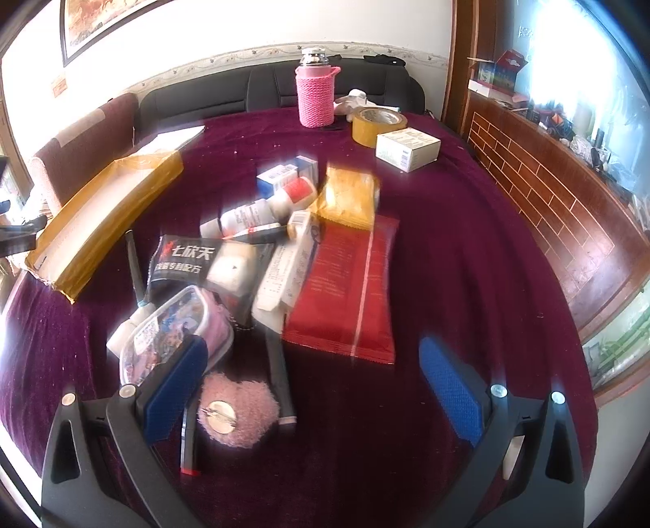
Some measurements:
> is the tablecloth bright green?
No, it's dark purple.
> What's the as-the-crow-flies distance from the tape roll at pixel <375, 124> to the gold packet at pixel <349, 195>? Reply in plain English.
Around 24.1 cm.
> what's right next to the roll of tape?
A small white box is next to the roll of tape.
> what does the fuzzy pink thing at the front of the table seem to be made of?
Fluffy plush fabric
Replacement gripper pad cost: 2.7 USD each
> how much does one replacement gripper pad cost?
One replacement gripper pad costs 2.7 USD.
> I'd like to know which is nearer the camera: the tape roll at pixel <375, 124> or the gold packet at pixel <349, 195>. Reply in plain English.
The gold packet.
> What's the distance to the white box at pixel <406, 149> from the camera position? Reply in plain English.
It's 32.6 cm away.
